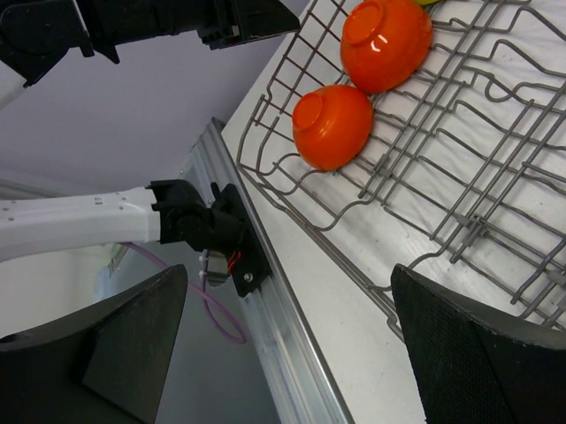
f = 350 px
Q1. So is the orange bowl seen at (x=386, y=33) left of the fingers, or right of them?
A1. Right.

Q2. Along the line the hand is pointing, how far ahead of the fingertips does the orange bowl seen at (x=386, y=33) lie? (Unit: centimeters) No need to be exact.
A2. 30 cm.

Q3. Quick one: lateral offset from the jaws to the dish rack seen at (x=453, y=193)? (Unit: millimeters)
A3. 158 mm right.

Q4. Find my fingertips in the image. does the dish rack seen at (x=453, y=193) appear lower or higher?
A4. Higher.

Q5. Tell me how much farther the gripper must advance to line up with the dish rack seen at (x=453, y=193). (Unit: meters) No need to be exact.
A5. 0.15 m.

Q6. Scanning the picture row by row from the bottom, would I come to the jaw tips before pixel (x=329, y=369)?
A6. No.

